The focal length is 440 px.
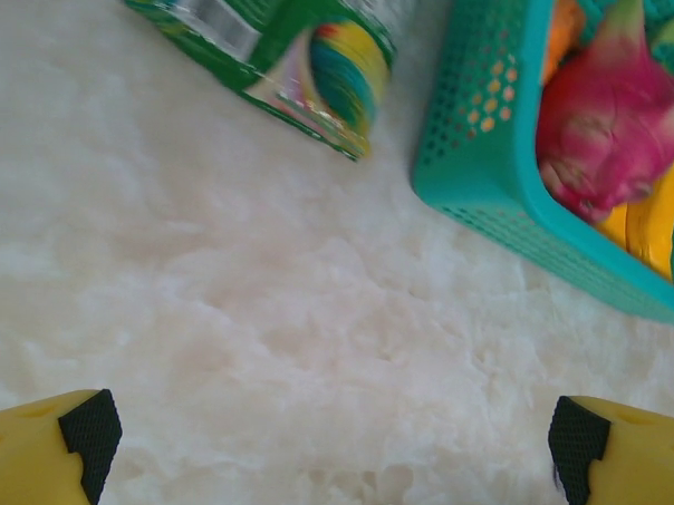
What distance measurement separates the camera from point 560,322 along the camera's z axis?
0.369m

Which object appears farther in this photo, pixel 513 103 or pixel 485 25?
pixel 485 25

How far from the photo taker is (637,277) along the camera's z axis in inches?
8.84

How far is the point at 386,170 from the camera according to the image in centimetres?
27.5

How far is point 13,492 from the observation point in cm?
6.4

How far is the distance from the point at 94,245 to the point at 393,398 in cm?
18.4

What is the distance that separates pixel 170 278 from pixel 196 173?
0.052 meters

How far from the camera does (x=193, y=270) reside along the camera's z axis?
0.206 meters

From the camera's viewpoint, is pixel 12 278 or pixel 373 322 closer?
pixel 12 278

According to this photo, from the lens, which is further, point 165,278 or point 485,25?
point 485,25

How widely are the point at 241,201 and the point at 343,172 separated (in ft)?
0.216

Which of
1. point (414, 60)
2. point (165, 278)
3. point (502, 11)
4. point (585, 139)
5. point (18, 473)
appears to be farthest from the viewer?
point (414, 60)

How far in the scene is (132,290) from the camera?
0.191 m

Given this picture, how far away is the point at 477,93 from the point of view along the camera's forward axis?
0.235 m

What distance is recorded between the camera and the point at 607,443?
7.3cm

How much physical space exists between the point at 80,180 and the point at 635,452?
20.2 centimetres

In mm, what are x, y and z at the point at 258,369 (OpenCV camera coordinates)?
(-40, 59, 220)

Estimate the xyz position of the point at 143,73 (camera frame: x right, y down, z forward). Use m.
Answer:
(-0.089, -0.082, 0.199)

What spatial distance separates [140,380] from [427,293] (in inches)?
6.99

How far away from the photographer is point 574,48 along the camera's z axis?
326mm

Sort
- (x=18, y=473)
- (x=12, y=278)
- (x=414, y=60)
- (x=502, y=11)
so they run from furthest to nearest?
(x=414, y=60), (x=502, y=11), (x=12, y=278), (x=18, y=473)

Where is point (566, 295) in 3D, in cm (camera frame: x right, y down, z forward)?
(19.6, 3.7, 37.5)

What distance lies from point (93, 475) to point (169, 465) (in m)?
0.122
